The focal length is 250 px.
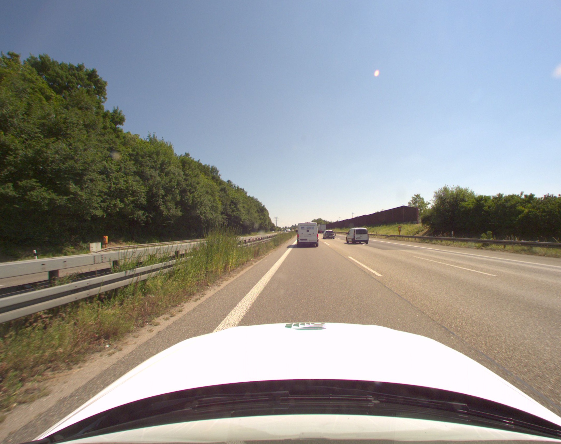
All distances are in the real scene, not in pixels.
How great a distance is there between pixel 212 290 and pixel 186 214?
4781 cm

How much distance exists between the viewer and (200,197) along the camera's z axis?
5264 cm

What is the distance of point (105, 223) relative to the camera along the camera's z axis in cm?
3563

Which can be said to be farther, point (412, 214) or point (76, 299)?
point (412, 214)

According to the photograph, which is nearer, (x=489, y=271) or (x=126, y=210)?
(x=489, y=271)

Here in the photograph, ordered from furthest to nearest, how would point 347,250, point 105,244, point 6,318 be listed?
point 105,244 → point 347,250 → point 6,318

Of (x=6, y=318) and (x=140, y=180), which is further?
(x=140, y=180)

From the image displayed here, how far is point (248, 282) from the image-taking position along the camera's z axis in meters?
7.50

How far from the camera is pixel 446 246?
66.2 ft

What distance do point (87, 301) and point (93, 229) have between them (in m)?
34.1

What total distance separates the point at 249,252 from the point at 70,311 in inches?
391

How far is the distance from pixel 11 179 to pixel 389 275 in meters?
32.4

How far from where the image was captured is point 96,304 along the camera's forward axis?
14.1 ft

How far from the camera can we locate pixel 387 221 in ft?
200

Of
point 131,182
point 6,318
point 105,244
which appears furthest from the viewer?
point 131,182

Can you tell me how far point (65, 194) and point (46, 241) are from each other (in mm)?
4967

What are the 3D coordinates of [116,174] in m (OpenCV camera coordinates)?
(-20.59, -5.88, 33.51)

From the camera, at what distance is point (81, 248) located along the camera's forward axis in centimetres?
3074

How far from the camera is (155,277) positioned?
6.40 m

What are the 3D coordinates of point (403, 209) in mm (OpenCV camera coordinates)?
(26674, -2549, 51078)

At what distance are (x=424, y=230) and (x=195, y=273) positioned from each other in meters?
37.9

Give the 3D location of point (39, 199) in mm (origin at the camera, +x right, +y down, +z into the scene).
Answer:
(-19904, -1784, 22559)

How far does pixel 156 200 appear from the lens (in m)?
41.2
